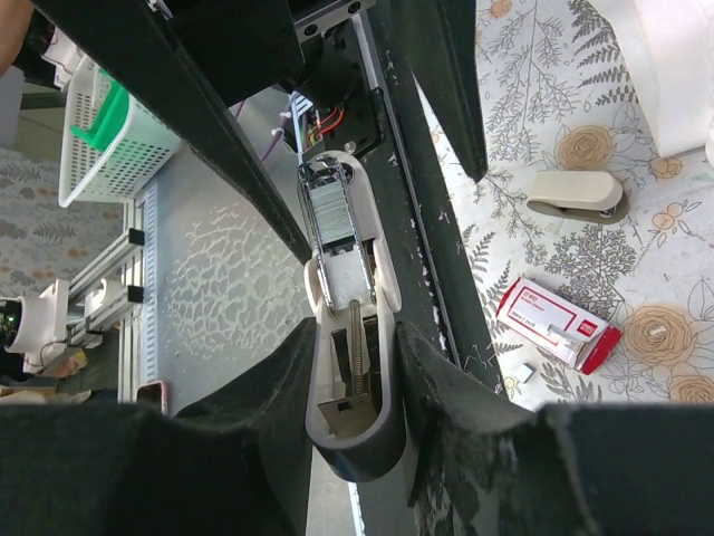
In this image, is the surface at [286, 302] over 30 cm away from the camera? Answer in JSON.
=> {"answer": true}
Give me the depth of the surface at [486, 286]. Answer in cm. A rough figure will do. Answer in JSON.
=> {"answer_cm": 36}
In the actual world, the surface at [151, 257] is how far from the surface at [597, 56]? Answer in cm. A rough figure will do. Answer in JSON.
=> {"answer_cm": 68}
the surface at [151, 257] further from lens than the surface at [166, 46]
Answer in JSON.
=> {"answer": true}
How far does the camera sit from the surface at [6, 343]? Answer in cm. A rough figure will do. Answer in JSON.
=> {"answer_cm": 78}
